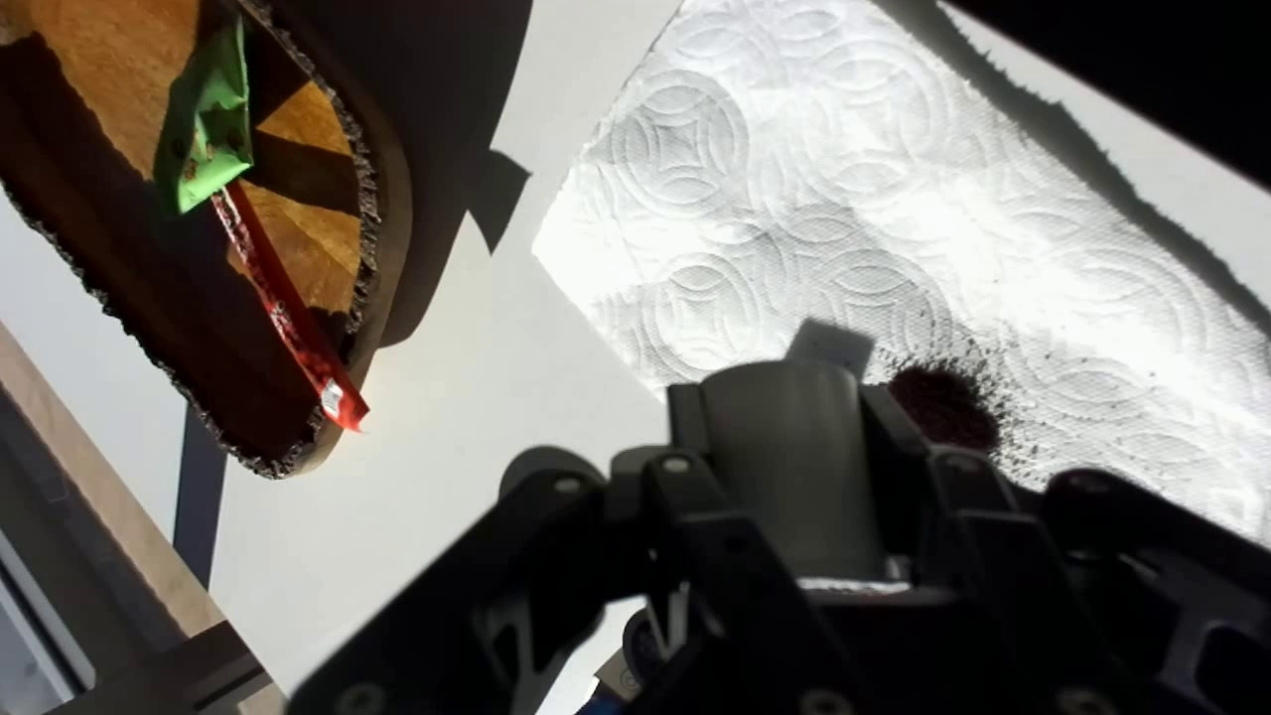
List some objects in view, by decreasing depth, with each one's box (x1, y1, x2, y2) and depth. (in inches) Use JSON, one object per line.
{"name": "wooden tray", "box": [0, 0, 410, 478], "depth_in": 20.0}
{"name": "green plastic wrapper", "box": [155, 18, 253, 214], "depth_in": 15.7}
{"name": "red plastic wrapper", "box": [211, 181, 368, 431], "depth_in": 14.1}
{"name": "white paper towel", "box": [534, 0, 1271, 541], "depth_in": 11.3}
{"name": "dark red powder pile", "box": [889, 365, 1000, 452], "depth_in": 10.6}

